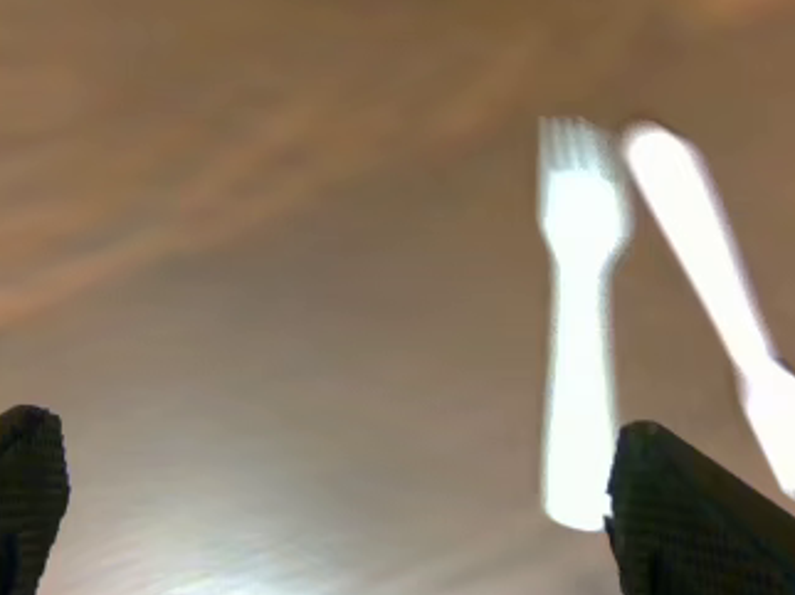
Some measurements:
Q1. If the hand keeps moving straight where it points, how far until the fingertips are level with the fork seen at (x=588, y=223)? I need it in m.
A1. about 0.218 m

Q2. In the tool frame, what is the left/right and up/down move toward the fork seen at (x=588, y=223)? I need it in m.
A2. 0.103 m right, 0.078 m down

